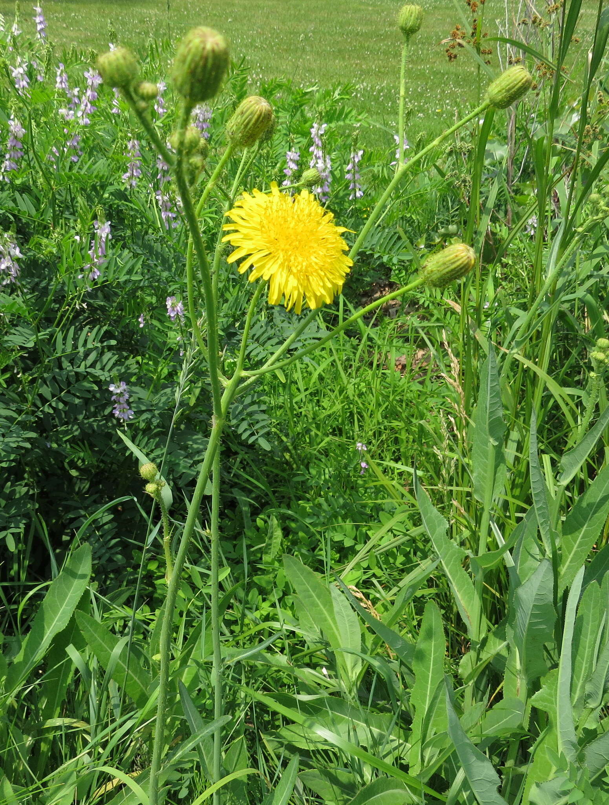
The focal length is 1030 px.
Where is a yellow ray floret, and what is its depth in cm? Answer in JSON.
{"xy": [289, 246], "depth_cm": 36.1}
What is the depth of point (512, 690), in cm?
44.4
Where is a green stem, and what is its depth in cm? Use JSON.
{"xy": [327, 337], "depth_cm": 33.2}
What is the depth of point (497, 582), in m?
0.509
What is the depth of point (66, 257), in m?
0.520
